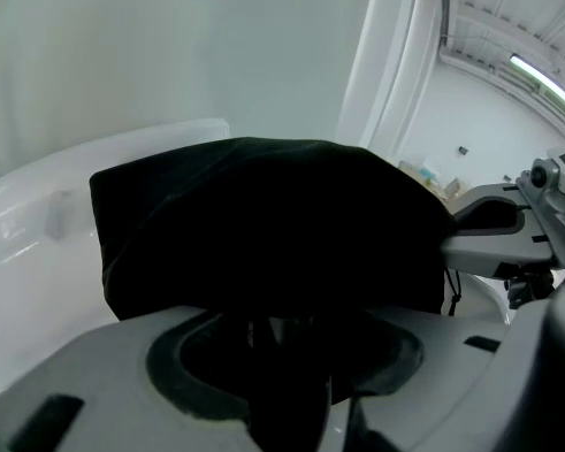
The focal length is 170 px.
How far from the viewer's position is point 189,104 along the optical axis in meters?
0.303

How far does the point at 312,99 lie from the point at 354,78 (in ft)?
1.225

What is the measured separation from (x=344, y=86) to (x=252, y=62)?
1.883ft

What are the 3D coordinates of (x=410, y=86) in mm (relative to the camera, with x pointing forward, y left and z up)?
(1114, -1217, 1281)

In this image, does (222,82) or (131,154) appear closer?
(131,154)

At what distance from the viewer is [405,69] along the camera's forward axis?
104.1 cm

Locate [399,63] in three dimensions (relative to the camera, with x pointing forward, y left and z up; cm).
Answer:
(102.2, -110.0, 147.0)

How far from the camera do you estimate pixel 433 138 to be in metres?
2.557

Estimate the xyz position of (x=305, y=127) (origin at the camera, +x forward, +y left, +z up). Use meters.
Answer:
(0.646, -0.096, 0.407)

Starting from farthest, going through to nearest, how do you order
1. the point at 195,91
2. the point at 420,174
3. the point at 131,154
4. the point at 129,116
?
the point at 420,174 > the point at 195,91 > the point at 129,116 > the point at 131,154

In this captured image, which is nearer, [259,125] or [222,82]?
[222,82]

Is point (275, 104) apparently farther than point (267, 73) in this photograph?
Yes

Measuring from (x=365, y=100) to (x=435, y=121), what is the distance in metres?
3.333

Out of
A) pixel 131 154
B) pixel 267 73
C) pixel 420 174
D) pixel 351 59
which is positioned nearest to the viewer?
pixel 131 154

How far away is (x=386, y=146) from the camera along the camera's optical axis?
5.081 feet

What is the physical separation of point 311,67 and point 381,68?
46.0 centimetres

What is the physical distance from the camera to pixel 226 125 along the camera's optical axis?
10.95 inches

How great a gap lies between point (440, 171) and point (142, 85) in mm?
4440

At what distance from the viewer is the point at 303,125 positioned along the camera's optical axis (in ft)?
2.076

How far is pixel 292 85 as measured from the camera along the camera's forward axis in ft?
1.543

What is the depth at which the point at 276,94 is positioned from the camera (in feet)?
1.480

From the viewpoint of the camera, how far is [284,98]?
1.585 ft

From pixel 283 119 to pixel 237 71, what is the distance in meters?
0.240
